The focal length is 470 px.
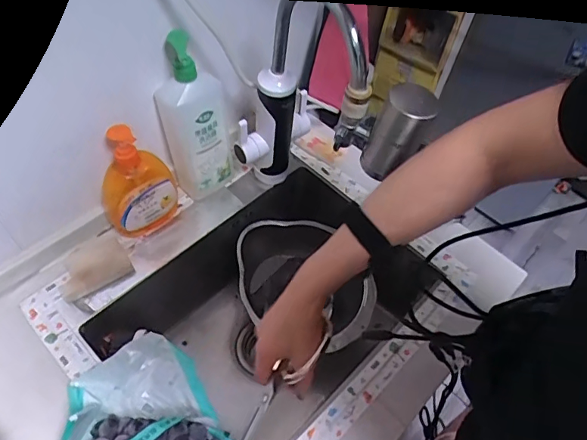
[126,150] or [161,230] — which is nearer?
[126,150]

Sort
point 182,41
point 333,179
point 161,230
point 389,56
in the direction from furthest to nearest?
point 389,56 > point 333,179 > point 161,230 > point 182,41

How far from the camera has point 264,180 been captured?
80.0cm

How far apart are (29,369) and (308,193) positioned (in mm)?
485

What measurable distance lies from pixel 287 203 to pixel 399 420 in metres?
0.393

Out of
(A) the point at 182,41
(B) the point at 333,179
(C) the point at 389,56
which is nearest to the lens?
(A) the point at 182,41

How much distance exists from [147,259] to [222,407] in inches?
11.00

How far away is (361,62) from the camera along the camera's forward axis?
0.472 m

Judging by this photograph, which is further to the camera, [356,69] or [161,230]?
[161,230]

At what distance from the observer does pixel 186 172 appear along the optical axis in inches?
28.61

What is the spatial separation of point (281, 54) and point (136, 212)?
0.989 feet

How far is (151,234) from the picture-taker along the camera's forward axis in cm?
72.6

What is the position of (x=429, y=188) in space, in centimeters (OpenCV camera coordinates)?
(11.7, -2.7, 40.6)

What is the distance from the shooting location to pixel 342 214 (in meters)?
0.805

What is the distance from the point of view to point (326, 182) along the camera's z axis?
80.2 cm

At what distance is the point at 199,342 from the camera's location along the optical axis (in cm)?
83.2

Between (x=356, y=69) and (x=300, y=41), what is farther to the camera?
(x=300, y=41)

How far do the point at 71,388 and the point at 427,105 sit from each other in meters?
0.536

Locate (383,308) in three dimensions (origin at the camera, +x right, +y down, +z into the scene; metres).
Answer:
(0.169, 0.165, 0.883)

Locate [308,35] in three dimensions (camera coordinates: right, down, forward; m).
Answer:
(0.024, -0.300, 0.766)

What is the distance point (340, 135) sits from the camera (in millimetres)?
531

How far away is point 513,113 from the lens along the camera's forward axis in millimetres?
384

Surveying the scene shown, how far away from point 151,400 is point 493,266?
21.20 inches
